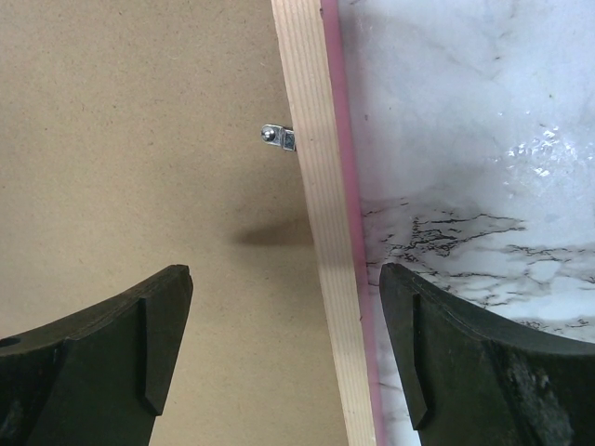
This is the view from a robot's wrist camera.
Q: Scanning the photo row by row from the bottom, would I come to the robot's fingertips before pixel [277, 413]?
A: No.
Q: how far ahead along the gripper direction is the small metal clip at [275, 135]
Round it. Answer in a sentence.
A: Along where the gripper points, the separation between its tips and the small metal clip at [275, 135] is 0.04 meters.
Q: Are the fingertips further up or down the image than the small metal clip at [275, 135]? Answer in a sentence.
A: In the image, the fingertips appear further down.
